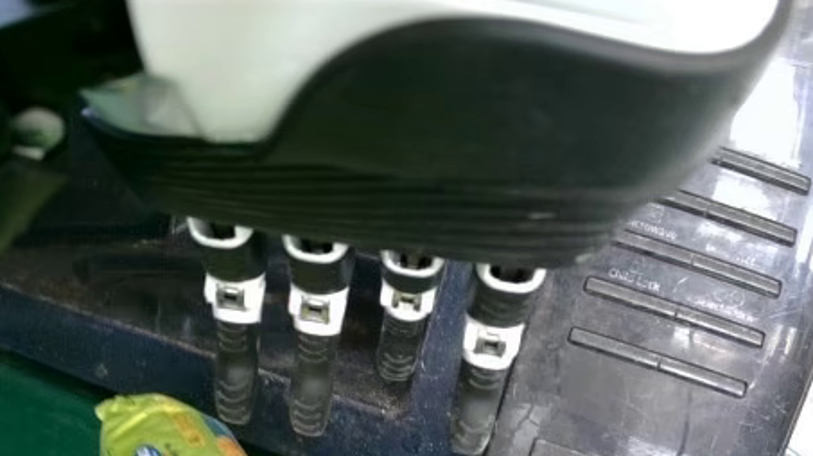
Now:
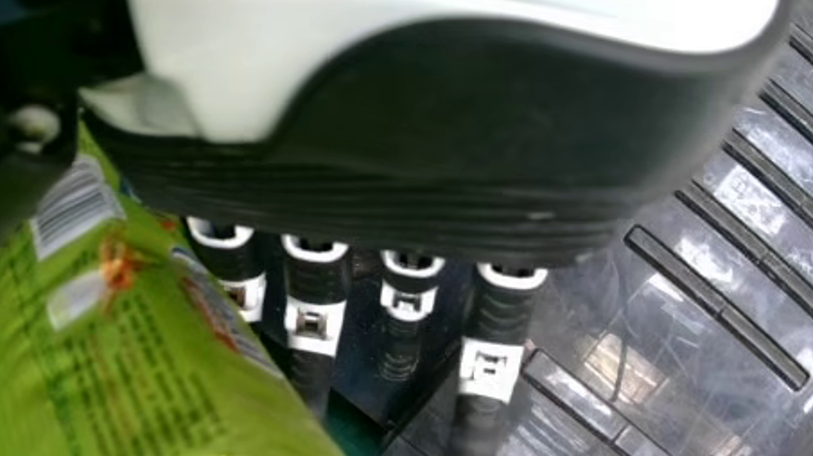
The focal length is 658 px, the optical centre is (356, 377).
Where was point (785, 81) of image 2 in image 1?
hidden
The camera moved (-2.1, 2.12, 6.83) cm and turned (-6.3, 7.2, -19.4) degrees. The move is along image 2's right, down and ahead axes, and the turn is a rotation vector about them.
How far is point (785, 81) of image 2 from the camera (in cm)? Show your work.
In image 1: hidden, so can't triangulate
Estimated depth ≈ 14.8 cm
